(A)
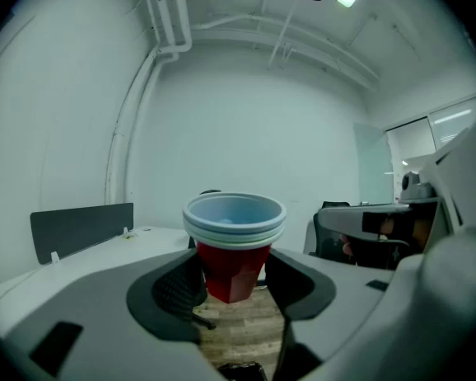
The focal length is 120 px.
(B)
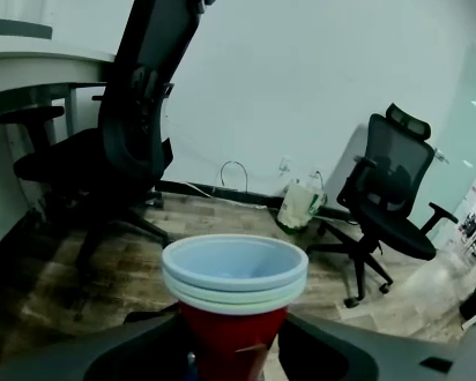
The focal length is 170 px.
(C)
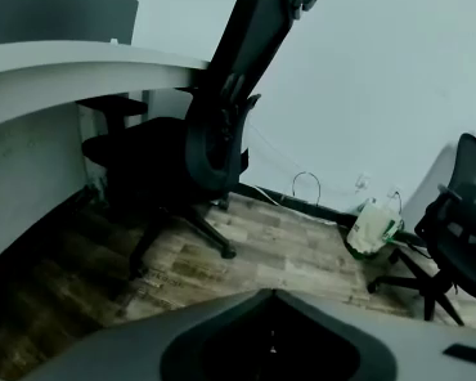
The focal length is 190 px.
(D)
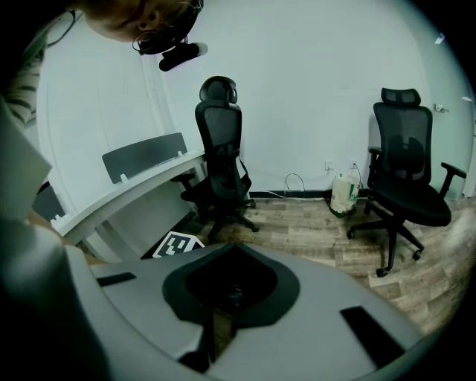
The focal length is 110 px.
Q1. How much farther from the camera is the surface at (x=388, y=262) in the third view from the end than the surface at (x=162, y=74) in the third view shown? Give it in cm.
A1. 80.4 cm

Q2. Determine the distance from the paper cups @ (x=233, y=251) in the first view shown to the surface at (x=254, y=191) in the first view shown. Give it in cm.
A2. 120.1 cm

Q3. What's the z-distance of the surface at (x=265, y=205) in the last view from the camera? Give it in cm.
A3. 124.6 cm

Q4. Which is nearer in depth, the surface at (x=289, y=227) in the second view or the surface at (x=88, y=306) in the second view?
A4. The surface at (x=88, y=306) in the second view

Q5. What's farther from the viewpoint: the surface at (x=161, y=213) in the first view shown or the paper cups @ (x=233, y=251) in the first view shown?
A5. The surface at (x=161, y=213) in the first view shown

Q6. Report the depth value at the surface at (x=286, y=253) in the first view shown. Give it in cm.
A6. 10.2 cm

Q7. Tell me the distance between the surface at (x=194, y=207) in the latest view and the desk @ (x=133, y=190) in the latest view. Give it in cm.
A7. 97.7 cm

